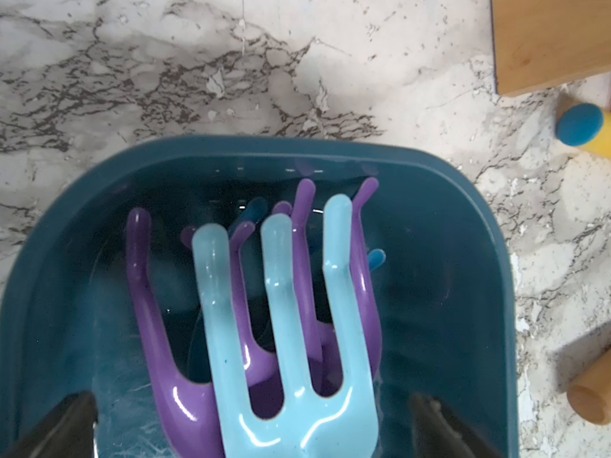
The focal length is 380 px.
Question: sideways offset the light blue rake at pixel [290, 380] vs gripper
Answer in centimetres.
Answer: Best guess: 1.3 centimetres right.

Question: In gripper-forward terms, how far away is the light blue rake at pixel [290, 380] from the tips? Answer in centimetres.
Answer: The light blue rake at pixel [290, 380] is 1.9 centimetres ahead.

